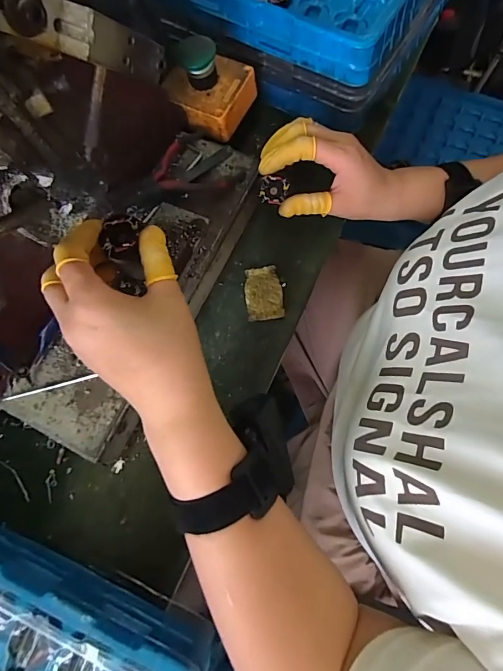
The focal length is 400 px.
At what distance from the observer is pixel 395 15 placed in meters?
0.319

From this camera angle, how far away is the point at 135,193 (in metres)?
0.336

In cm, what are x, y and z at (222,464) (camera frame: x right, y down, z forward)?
(-1.6, 7.4, 24.6)

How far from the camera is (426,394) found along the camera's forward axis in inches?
9.73

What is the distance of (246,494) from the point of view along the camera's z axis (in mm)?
251

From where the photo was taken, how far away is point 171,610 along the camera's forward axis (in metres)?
0.333

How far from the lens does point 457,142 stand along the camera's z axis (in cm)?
67.6

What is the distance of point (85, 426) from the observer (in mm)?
329

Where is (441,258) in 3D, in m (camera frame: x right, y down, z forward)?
(0.135, -0.056, 0.276)

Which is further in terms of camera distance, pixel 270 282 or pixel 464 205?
pixel 270 282

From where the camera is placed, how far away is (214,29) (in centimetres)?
37.8

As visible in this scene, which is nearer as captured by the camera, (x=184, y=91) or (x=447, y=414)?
(x=447, y=414)

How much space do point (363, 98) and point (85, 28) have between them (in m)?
0.287

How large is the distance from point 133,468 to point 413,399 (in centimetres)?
24.6

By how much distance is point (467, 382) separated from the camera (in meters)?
0.229

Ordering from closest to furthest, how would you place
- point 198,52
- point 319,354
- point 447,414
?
point 447,414
point 198,52
point 319,354

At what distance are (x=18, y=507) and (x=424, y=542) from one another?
329mm

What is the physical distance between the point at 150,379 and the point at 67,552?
0.676 feet

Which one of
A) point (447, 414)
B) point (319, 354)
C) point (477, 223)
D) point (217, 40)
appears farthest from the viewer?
point (319, 354)

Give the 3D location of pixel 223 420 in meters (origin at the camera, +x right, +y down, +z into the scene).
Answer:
(-0.017, 0.050, 0.254)

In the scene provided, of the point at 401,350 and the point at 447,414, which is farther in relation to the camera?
the point at 401,350

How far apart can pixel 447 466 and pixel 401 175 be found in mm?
279

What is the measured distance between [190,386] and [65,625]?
0.188 m
